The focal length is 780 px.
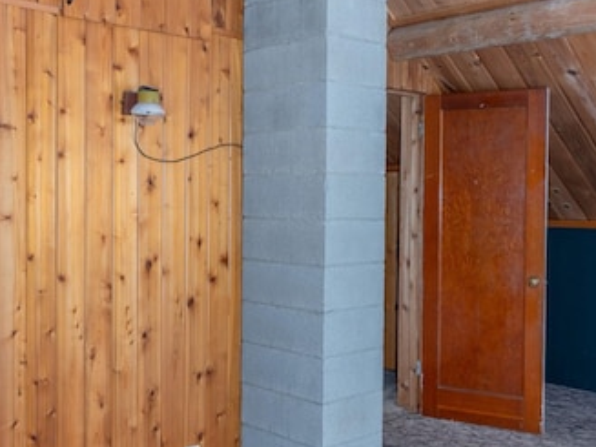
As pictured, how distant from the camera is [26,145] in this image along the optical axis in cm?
296

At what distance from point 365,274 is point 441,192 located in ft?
5.27

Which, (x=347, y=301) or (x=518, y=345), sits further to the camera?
(x=518, y=345)

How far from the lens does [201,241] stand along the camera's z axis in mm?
3578

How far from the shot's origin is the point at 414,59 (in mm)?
4816

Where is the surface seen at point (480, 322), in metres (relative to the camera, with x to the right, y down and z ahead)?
(1.09, 0.59, 4.83)

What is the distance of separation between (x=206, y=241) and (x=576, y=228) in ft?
10.4

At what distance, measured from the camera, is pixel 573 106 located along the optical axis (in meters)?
4.68

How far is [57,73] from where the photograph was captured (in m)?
3.05

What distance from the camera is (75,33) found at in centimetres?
310

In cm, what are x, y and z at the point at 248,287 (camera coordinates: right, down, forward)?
(-24, 30, 369)

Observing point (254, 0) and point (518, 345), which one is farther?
point (518, 345)

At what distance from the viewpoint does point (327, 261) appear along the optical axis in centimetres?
334

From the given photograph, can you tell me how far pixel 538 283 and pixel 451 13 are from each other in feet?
5.32

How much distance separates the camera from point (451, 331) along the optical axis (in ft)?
16.2

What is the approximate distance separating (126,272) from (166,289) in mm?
227

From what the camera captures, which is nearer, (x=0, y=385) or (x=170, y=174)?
(x=0, y=385)

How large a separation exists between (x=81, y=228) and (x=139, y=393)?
770 millimetres

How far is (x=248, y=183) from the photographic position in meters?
3.69

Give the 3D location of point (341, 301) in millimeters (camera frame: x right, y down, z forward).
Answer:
(185, 339, 3415)

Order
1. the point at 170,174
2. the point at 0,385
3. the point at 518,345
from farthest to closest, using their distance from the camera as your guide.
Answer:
1. the point at 518,345
2. the point at 170,174
3. the point at 0,385

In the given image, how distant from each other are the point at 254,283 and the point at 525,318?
1848 mm

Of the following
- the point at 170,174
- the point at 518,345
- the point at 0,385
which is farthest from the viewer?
the point at 518,345
